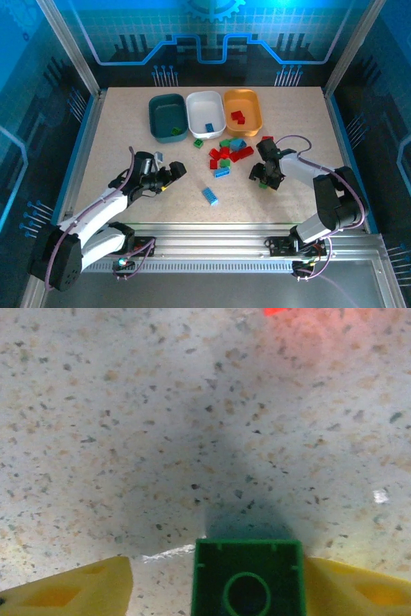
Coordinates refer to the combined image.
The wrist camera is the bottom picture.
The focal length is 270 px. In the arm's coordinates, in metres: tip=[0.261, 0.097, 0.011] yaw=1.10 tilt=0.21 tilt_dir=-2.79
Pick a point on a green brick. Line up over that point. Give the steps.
Green brick: pixel (248, 584)
Where the gripper would land: (216, 569)
Gap right in the image ~ 0.011 m
Gap up in the image ~ 0.002 m
Image right, in the arm's axes = (cos(yaw), sin(yaw)) = (cos(1.10), sin(1.10)) = (0.454, 0.891)
Image up, in the arm's axes = (-sin(yaw), cos(yaw)) = (-0.891, 0.454)
Move = gap right * image right + gap up * image up = 0.011 * (0.454, 0.891) + 0.002 * (-0.891, 0.454) = (0.003, 0.011) m
Goal = tip + move = (0.261, 0.097) + (0.003, 0.011) = (0.264, 0.108) m
Length of the move = sqrt(0.003**2 + 0.011**2) = 0.011 m
Lined up to begin with (within 0.02 m)? 0.011 < 0.02, so yes
